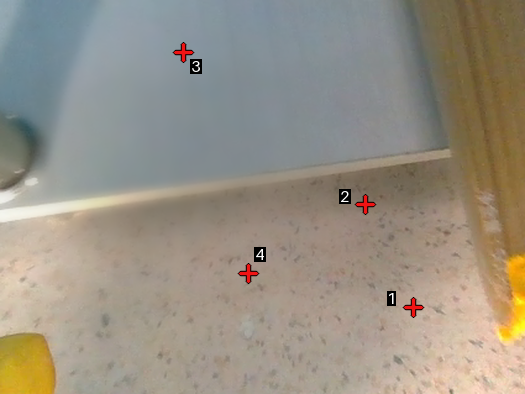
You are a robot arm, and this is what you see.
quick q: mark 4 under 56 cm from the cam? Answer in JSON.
{"estimate": true}

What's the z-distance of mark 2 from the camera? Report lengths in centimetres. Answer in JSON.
{"estimate_cm": 24.0}

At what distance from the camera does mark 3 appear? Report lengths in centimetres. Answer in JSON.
{"estimate_cm": 18.0}

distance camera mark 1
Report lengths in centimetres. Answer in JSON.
{"estimate_cm": 23.1}

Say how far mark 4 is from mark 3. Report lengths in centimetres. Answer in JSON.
{"estimate_cm": 10.5}

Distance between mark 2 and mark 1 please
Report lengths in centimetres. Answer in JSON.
{"estimate_cm": 5.4}

